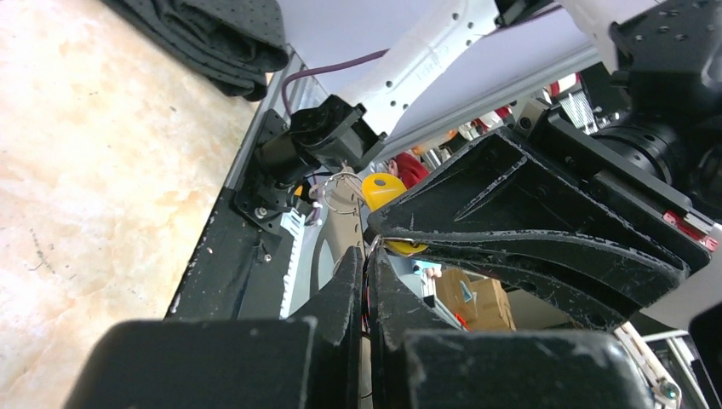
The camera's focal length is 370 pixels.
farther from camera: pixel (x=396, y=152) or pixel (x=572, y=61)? pixel (x=396, y=152)
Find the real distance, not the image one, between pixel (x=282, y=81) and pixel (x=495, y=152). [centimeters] 51.1
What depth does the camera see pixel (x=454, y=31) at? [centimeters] 39.1
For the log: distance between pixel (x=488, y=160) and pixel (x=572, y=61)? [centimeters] 63.2
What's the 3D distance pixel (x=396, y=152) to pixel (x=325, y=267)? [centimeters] 41.7
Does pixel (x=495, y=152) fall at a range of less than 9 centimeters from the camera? No
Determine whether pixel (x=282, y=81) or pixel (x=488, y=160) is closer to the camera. pixel (x=488, y=160)
